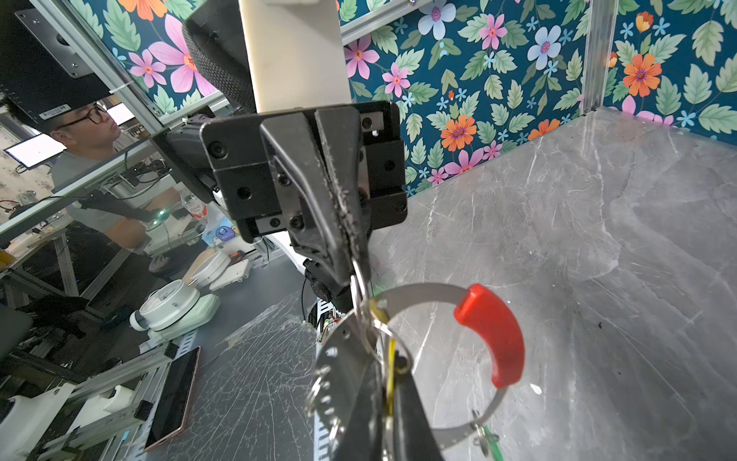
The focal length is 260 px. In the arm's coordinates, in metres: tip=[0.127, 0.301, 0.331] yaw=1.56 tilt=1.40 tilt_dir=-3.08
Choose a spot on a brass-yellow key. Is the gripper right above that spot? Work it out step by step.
Brass-yellow key: at (390, 359)
Going straight down, the gripper lands: below the picture
Error right in the picture ~ 0.007 m
Error up in the picture ~ -0.004 m
Picture right, in the arm's axes = (cos(yaw), sin(yaw)) = (cos(1.56), sin(1.56)) = (0.011, 1.000)
Picture up, in the arm's axes = (-sin(yaw), cos(yaw)) = (-1.000, 0.011)
Move = error right * picture right + error up * picture up = 0.007 * (0.011, 1.000) + (-0.004) * (-1.000, 0.011) = (0.004, 0.007) m
New position = tip + move = (0.127, 0.301) + (0.004, 0.007) = (0.131, 0.308) m
Distance to move = sqrt(0.004**2 + 0.007**2) = 0.008 m
Lined up (within 0.02 m)? 0.008 < 0.02, so yes
